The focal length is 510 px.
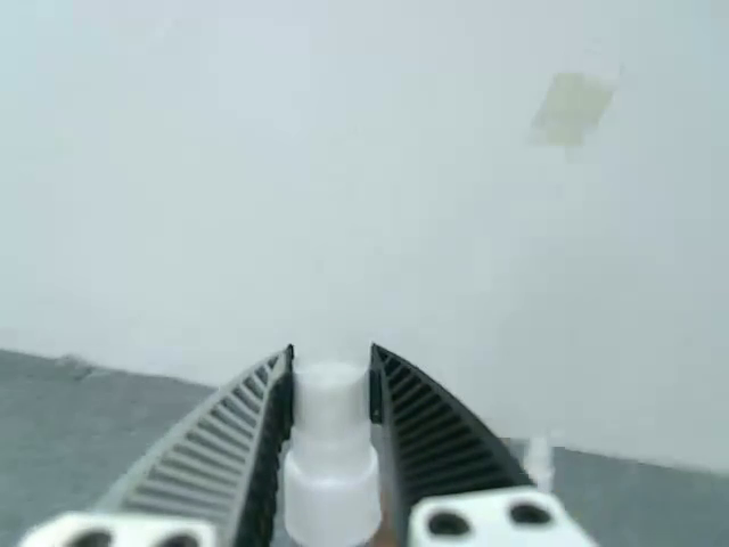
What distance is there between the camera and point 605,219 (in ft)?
1.697

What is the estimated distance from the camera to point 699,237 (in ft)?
1.702

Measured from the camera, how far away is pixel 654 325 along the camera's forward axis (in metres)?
0.564

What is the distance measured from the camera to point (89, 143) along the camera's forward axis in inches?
19.32

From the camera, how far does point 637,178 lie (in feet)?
1.645

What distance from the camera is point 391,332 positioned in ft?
1.871

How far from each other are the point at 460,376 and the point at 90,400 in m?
0.382

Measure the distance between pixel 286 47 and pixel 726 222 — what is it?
0.458 metres

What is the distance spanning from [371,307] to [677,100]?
1.153 feet

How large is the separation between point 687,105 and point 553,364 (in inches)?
11.51

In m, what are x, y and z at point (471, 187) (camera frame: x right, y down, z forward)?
(0.107, -0.089, 0.510)

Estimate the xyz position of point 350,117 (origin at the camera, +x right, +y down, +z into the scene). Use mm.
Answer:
(-12, -150, 484)

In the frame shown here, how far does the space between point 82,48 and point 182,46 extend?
0.299ft

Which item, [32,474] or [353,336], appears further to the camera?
[353,336]

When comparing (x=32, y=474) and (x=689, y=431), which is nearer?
(x=32, y=474)

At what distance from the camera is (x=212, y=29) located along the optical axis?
455mm

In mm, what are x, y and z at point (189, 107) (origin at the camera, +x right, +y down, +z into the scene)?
(-161, -157, 478)

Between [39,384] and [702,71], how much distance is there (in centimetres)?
67.0

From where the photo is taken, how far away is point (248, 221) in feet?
1.713

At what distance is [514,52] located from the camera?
0.464 meters
